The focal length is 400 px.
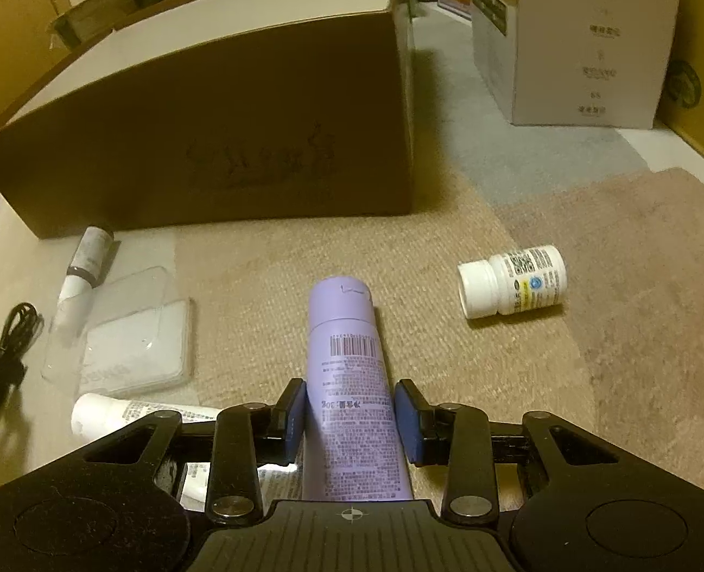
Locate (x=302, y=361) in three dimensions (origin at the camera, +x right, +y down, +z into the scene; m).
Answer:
(-0.023, 0.035, 0.184)

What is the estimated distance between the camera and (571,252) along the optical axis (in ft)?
0.641

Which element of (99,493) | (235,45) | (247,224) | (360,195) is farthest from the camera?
(247,224)

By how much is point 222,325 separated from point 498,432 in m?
0.157

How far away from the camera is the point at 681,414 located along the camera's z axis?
132 mm

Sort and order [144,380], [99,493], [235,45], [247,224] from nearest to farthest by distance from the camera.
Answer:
[99,493] → [235,45] → [144,380] → [247,224]

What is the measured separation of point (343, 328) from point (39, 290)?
272 mm

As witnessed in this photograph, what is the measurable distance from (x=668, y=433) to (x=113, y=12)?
2.276 ft

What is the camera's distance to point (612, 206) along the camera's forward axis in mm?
209

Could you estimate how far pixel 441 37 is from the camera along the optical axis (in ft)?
1.295

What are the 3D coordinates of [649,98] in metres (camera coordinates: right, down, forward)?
(0.233, -0.148, 0.229)

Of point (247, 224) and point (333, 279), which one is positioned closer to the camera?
point (333, 279)

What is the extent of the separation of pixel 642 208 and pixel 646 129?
0.363 feet

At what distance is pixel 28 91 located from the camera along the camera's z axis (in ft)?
0.852

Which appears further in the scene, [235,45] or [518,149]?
[518,149]

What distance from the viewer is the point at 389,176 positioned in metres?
0.208

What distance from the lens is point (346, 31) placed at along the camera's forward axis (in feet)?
0.474

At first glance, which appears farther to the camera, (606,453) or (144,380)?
(144,380)

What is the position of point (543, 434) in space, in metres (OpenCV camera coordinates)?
(0.042, 0.032, 0.077)

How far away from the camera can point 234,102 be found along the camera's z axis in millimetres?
178

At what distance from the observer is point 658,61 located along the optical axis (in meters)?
0.203

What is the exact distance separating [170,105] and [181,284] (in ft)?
0.342

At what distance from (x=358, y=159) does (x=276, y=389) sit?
0.393 ft
